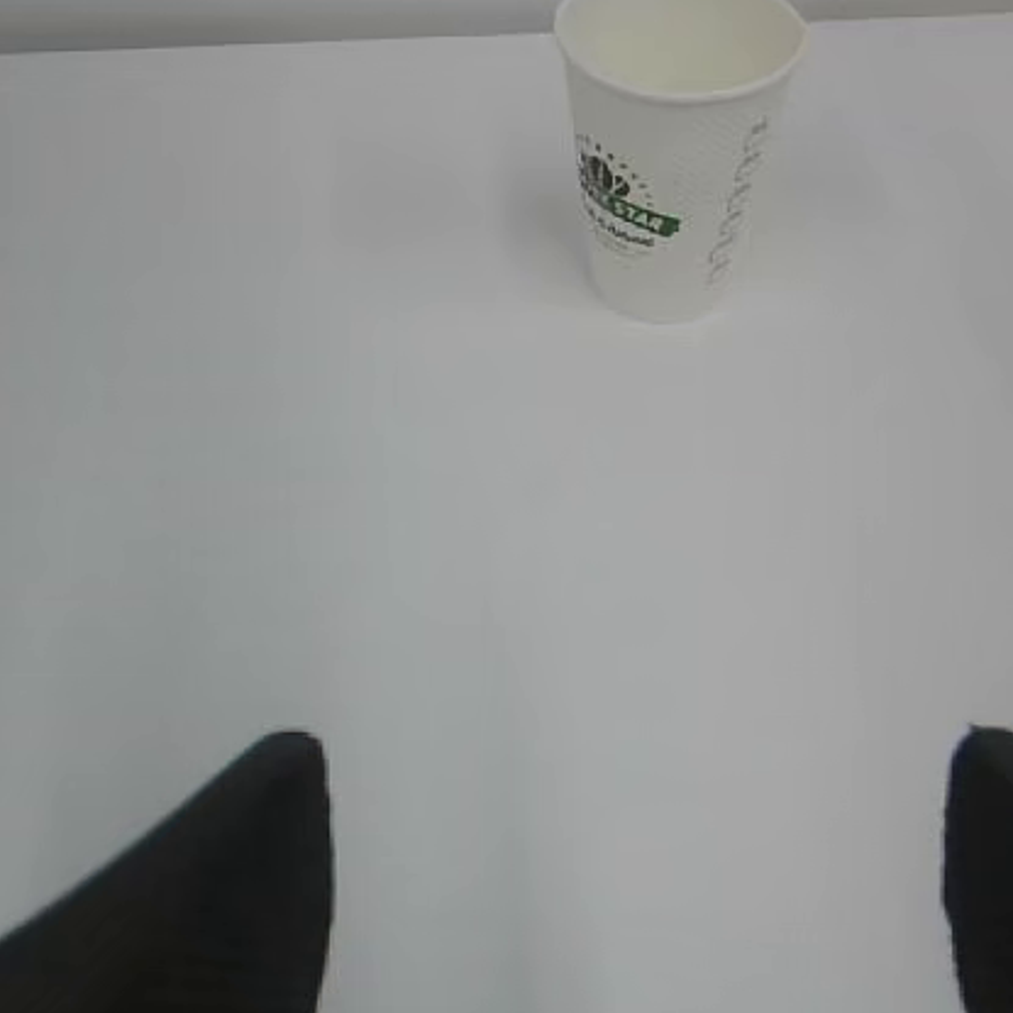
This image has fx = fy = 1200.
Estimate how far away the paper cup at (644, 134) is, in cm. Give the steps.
Real span ≈ 7.7 cm
Endpoints: (572, 113), (764, 170)
Apparent span = √((764 - 572)² + (170 - 113)²) = 200 px
Depth = focal length × real span / apparent span = 1200 × 7.7 / 200 = 46.2 cm
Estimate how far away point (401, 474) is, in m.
0.46
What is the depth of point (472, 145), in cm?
57.8
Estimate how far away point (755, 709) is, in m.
0.40
